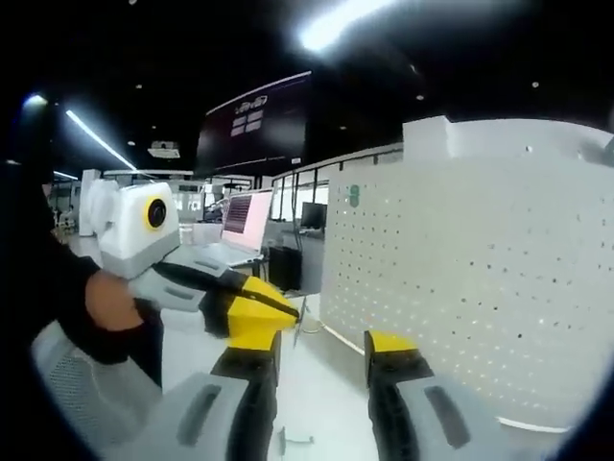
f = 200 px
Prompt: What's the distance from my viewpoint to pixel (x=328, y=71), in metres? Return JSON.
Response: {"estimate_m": 1.881}

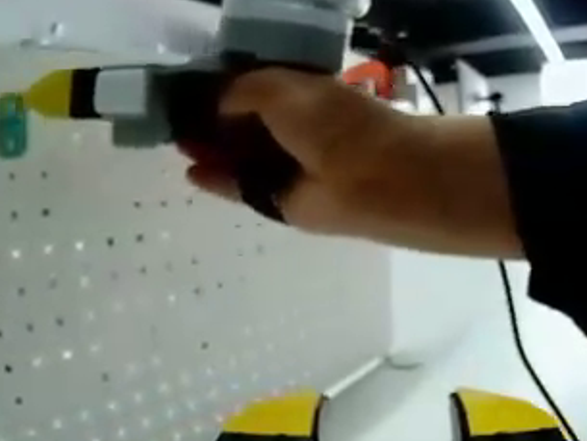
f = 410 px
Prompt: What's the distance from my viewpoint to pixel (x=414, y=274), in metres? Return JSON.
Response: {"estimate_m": 1.067}

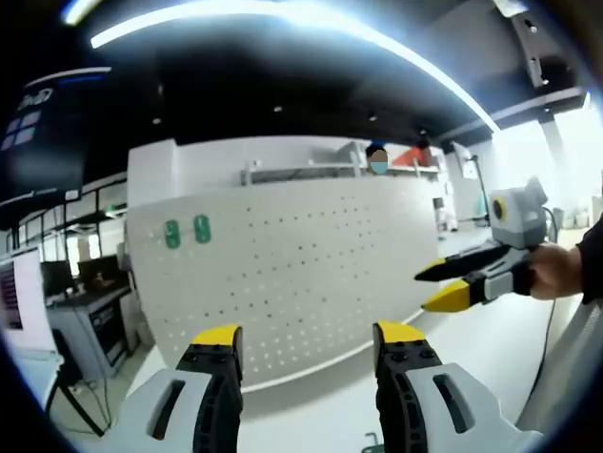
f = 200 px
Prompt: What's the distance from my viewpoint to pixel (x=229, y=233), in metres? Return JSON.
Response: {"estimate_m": 0.303}

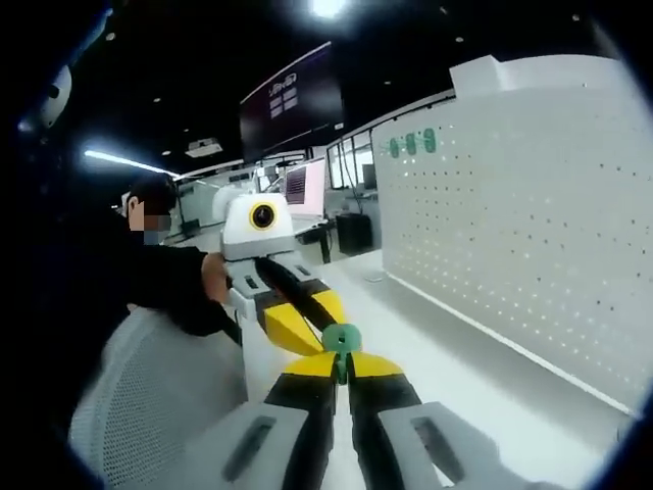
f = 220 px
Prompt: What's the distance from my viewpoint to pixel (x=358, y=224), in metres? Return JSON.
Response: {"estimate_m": 2.643}

